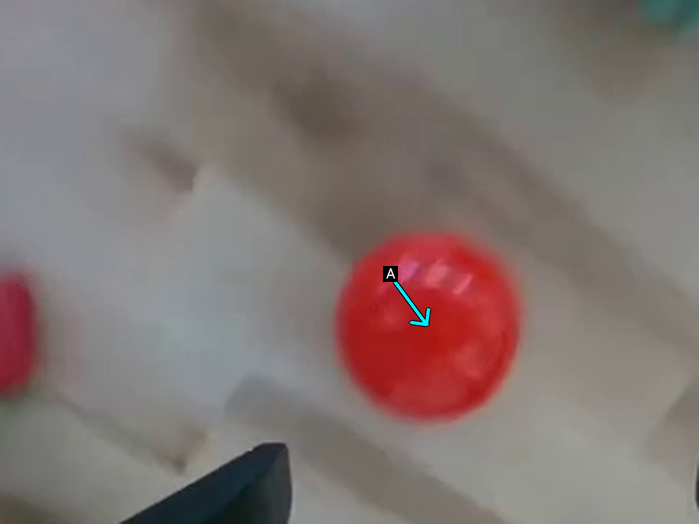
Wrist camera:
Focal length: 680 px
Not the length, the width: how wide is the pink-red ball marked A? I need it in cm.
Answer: 5.0 cm.
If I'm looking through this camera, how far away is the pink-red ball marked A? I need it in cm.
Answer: 17.8 cm.
